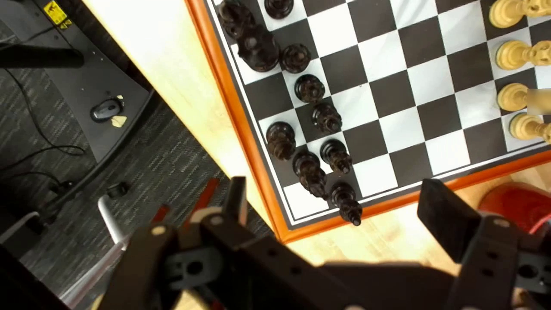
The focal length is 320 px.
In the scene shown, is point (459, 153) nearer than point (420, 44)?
No

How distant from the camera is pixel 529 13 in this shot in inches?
10.31

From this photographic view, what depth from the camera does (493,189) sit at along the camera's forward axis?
1.204ft

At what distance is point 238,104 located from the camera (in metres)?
0.33

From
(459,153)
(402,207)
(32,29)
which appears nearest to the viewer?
(459,153)

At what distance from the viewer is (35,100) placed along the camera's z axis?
1368 mm

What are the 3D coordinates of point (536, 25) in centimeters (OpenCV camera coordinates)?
(25.1, -12.5, 30.5)

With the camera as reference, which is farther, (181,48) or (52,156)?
(52,156)

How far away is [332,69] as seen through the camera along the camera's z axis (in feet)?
1.04

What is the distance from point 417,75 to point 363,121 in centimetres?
6.9

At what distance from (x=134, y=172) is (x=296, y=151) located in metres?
1.29

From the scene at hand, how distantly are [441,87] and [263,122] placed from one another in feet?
0.61

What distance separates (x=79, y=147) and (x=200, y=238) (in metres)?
1.56

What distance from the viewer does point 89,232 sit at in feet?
5.02

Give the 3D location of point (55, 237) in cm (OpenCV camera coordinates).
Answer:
(-107.6, 40.4, 154.6)

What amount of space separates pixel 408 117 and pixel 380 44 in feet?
0.26

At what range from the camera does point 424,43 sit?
310 mm

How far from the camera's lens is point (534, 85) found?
31.8 cm

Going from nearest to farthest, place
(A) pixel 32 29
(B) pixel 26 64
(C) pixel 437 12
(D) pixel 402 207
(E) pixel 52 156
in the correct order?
(C) pixel 437 12
(D) pixel 402 207
(B) pixel 26 64
(A) pixel 32 29
(E) pixel 52 156

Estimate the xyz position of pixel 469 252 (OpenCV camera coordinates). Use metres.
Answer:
(0.057, 0.028, 0.092)

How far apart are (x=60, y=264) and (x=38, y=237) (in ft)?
0.58

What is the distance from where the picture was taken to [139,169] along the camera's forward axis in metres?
1.43

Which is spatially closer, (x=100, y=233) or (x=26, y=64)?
(x=26, y=64)
